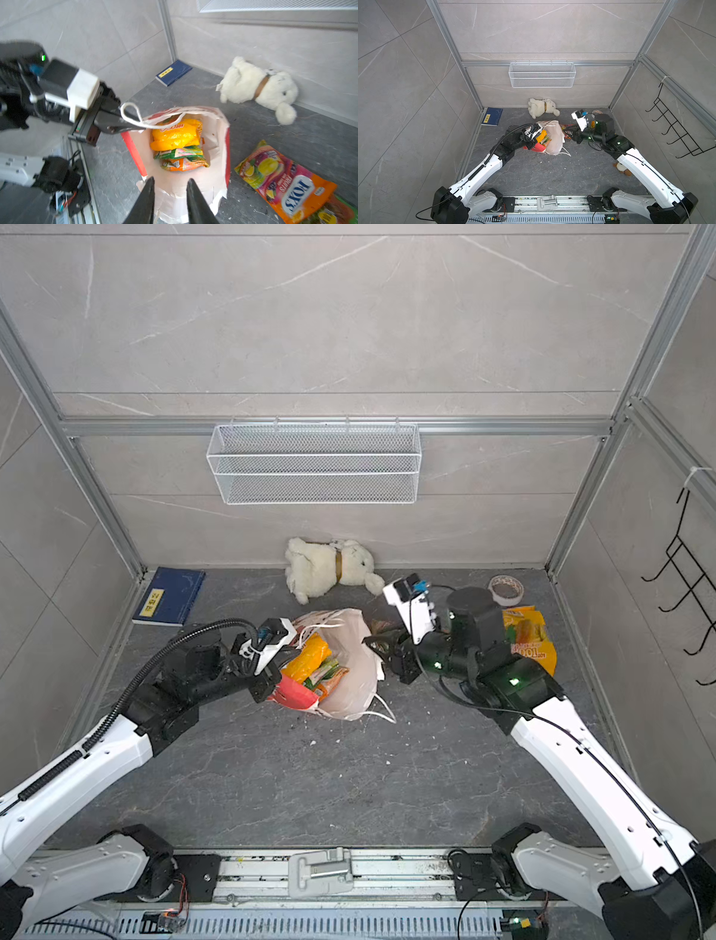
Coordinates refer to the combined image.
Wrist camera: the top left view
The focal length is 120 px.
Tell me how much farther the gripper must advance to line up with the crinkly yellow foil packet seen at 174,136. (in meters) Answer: 0.199 m
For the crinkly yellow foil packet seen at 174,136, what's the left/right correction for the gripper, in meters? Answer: right: 0.011 m
